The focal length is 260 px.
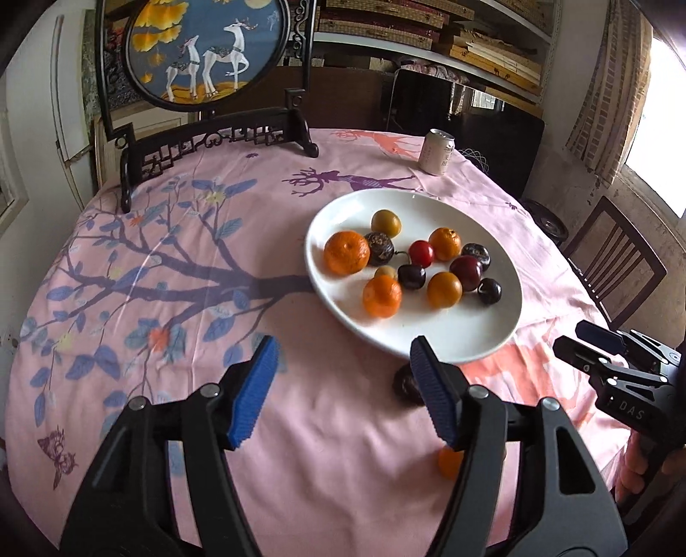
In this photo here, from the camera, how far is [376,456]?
163 mm

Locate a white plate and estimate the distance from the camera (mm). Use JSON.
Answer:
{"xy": [450, 342], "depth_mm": 233}

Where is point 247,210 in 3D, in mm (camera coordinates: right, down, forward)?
(-130, -84, 336)

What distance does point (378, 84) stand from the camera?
0.955m

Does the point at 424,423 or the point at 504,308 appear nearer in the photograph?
the point at 424,423

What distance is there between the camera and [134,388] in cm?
16.1

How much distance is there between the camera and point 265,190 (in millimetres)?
371

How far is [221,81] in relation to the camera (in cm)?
33.9

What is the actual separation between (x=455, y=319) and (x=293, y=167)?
364 millimetres

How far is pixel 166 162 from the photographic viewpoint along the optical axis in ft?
1.267

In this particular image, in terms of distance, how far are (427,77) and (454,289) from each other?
111.9cm

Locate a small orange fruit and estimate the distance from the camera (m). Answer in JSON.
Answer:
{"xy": [448, 462], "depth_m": 0.144}

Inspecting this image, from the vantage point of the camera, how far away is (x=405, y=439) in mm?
174

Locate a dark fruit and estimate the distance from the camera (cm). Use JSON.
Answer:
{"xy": [404, 385], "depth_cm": 19.1}

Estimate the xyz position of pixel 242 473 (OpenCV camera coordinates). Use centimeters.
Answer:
(-7.3, 14.6, 14.0)

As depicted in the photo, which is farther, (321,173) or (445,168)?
(445,168)

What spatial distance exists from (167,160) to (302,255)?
35.4cm

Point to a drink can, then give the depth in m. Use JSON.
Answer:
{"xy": [437, 152], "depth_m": 0.467}

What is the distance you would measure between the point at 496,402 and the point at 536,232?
47.6cm

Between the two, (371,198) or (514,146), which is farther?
(514,146)

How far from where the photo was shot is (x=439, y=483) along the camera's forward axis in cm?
14.7
